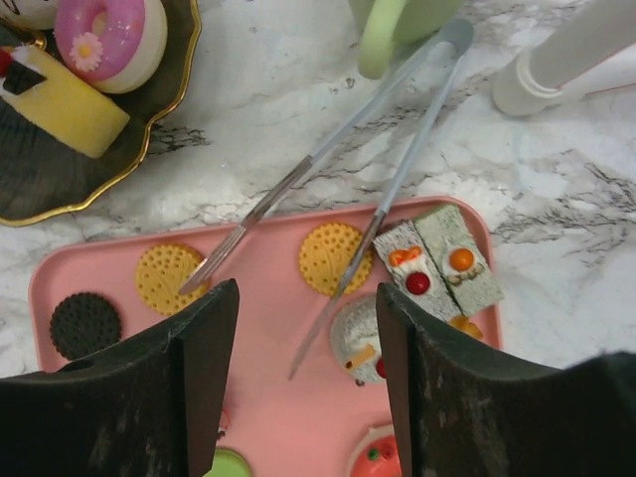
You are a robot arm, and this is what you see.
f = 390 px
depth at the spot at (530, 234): 26 cm.
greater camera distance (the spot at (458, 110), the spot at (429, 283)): The spot at (458, 110).
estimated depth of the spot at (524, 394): 5 cm.
